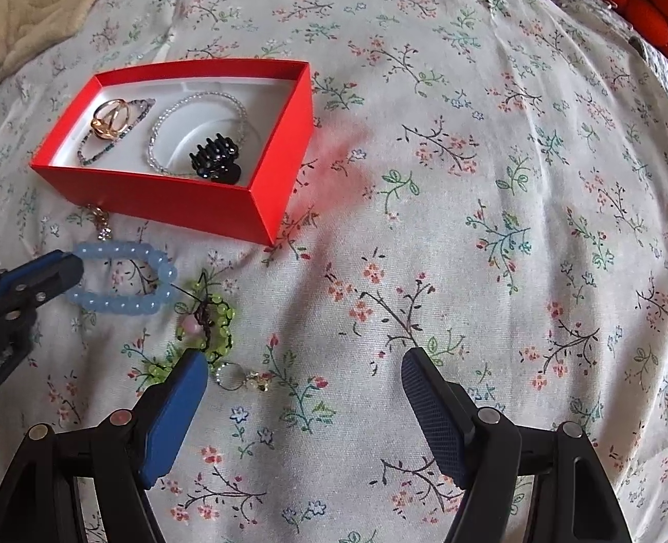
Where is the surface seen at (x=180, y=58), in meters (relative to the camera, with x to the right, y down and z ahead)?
(-0.141, -0.204, 0.224)

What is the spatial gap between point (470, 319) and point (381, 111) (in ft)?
0.482

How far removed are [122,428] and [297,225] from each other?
0.445ft

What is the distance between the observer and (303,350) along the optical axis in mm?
155

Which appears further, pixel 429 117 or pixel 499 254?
pixel 429 117

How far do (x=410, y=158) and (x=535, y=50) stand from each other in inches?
8.74

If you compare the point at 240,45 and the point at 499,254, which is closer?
the point at 499,254

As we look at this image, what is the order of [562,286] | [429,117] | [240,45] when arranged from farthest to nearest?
[240,45] → [429,117] → [562,286]

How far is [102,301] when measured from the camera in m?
0.164

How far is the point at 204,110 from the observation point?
0.163m

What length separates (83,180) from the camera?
0.459 ft

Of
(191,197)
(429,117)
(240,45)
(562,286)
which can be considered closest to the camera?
(191,197)

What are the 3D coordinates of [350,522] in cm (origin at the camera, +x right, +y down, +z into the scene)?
(1.2, 12.7, 12.3)

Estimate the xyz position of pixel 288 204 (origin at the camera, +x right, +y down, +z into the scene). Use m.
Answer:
(-0.027, -0.040, 0.185)

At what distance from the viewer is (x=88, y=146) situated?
157mm

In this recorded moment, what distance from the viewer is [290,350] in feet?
0.514

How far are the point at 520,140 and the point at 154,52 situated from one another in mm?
347

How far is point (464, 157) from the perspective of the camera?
185 mm

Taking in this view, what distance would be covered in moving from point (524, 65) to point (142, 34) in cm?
42.0

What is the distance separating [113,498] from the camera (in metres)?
0.040

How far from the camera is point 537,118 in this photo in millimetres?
193

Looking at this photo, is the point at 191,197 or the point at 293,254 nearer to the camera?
the point at 191,197

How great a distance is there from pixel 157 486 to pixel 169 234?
154mm
